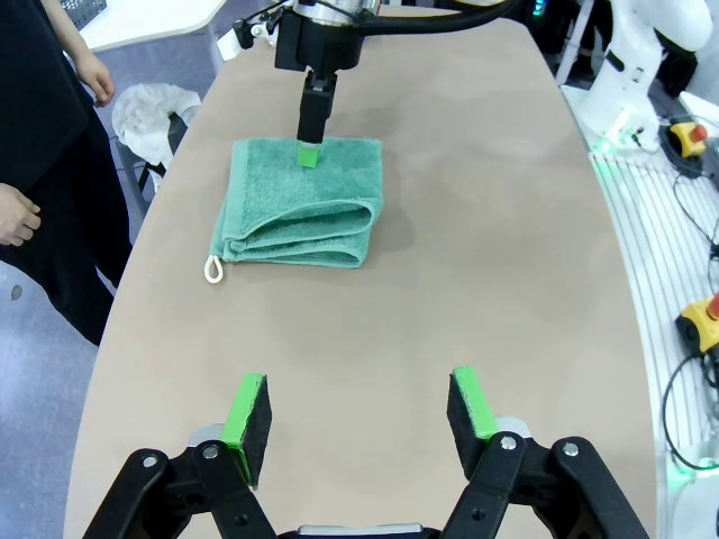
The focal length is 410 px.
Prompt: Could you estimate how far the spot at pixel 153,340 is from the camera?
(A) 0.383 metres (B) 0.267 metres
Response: (A)

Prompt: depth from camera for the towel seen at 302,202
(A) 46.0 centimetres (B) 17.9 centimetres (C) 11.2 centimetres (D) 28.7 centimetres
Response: (A)

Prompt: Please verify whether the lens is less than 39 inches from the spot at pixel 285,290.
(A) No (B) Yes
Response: (B)

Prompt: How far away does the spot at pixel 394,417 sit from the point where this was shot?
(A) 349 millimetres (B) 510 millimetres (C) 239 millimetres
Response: (A)

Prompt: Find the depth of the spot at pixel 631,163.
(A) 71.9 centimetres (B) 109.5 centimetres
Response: (A)

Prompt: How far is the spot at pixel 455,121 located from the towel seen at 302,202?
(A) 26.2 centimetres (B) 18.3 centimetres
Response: (A)

